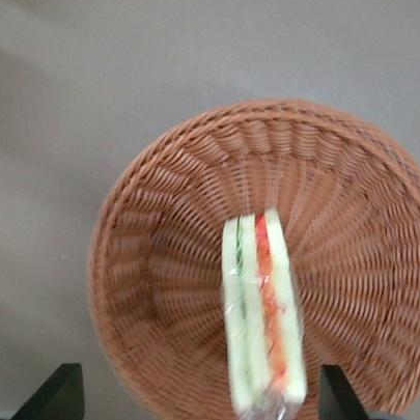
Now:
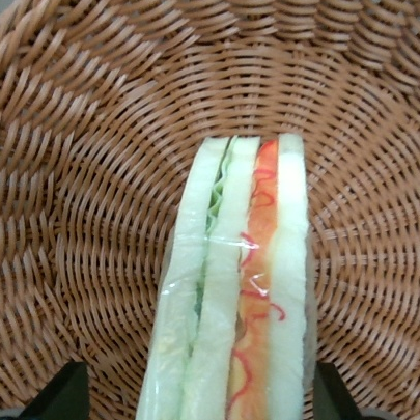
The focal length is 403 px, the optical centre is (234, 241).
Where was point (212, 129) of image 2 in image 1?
[226, 210]
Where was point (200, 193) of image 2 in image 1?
[230, 257]
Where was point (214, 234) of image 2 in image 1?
[243, 278]
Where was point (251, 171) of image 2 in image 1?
[254, 237]
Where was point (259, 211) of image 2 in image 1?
[262, 259]
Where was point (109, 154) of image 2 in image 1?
[171, 238]
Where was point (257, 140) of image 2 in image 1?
[253, 217]
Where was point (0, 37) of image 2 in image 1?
[111, 201]
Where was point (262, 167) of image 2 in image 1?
[259, 233]
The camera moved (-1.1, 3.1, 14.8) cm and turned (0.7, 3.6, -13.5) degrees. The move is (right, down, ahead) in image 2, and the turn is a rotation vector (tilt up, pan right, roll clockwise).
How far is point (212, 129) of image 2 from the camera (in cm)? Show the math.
Match in image 1: (226, 210)
Lens distortion: small
With the camera's turn undone = (226, 210) rotated by (-0.7, -3.6, 13.5) degrees = (208, 211)
Parallax in y = 211 − 129 = 82 px
Pixels from centre = 211 − 241 = -30 px
Depth = (focal length × move down − pixels from centre × move ahead) ÷ parallax = (403 × 3.1 − (-30) × 14.8) ÷ 82 = (1249.3 − (-444)) ÷ 82 = 1693.3 ÷ 82 = 20.6 cm
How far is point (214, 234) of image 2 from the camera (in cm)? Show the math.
Match in image 1: (243, 278)
Lens distortion: small
With the camera's turn undone = (243, 278) rotated by (-0.7, -3.6, 13.5) degrees = (208, 281)
Parallax in y = 281 − 234 = 47 px
Pixels from centre = 281 − 241 = 40 px
Depth = (focal length × move down − pixels from centre × move ahead) ÷ parallax = (403 × 3.1 − 40 × 14.8) ÷ 47 = (1249.3 − 592) ÷ 47 = 657.3 ÷ 47 = 14.0 cm
